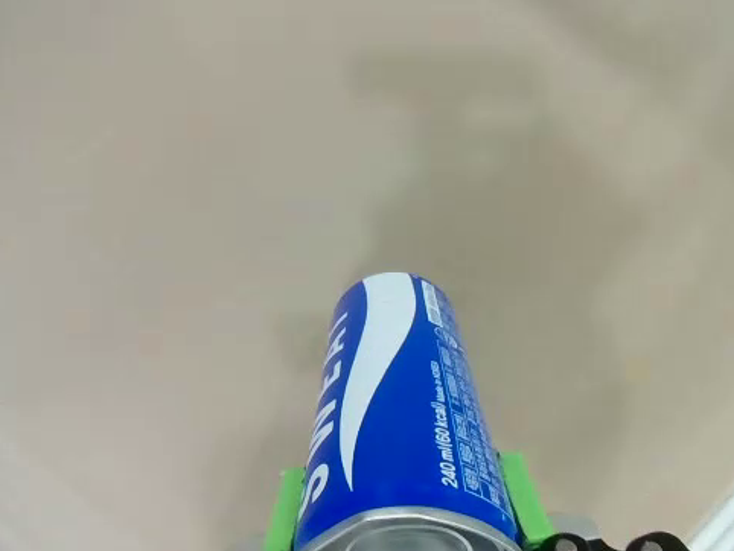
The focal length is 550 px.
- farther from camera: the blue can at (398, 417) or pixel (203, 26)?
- Pixel (203, 26)
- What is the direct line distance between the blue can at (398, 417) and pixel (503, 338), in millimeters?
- 139 mm
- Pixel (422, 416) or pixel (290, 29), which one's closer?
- Pixel (422, 416)
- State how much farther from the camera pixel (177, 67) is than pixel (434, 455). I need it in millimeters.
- 130 mm
